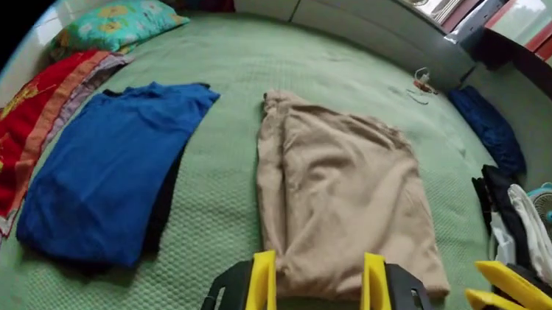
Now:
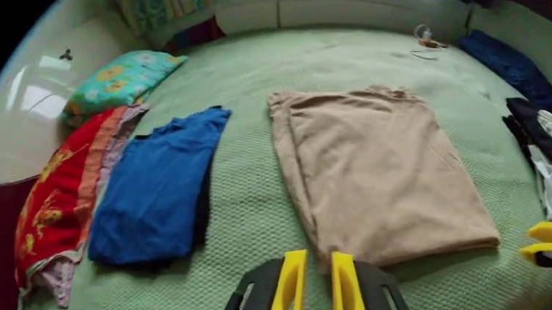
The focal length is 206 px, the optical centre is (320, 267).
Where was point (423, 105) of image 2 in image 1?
[410, 150]
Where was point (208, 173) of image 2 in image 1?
[177, 164]
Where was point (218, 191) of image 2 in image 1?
[184, 189]
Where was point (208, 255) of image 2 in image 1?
[159, 269]
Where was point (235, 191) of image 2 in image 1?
[204, 196]
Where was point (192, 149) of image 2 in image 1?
[165, 127]
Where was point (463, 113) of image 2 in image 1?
[440, 166]
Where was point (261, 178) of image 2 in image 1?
[236, 186]
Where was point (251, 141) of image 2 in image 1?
[234, 138]
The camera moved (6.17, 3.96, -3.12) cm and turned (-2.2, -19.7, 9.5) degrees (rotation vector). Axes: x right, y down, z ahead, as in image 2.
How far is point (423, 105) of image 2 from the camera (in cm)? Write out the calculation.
Match in image 1: (410, 150)
Lens distortion: too large to triangulate
Estimated depth ≈ 36.0 cm
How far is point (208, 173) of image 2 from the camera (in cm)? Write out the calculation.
Match in image 1: (177, 164)
Lens distortion: too large to triangulate
Estimated depth ≈ 32.5 cm
